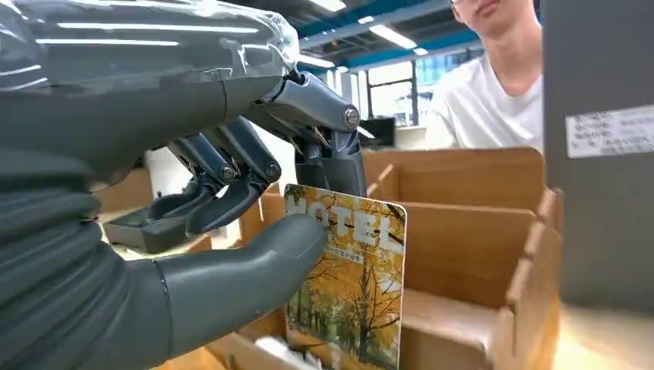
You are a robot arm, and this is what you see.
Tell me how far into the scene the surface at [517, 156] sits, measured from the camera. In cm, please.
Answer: About 20.2 centimeters from the camera.
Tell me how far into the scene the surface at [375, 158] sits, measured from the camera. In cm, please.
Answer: About 26.3 centimeters from the camera.
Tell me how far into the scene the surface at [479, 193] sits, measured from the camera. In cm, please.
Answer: About 21.9 centimeters from the camera.
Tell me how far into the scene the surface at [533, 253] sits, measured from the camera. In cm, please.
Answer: About 13.1 centimeters from the camera.
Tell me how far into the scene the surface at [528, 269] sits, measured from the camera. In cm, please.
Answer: About 12.6 centimeters from the camera.
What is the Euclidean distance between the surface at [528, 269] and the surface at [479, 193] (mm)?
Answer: About 100 millimeters.
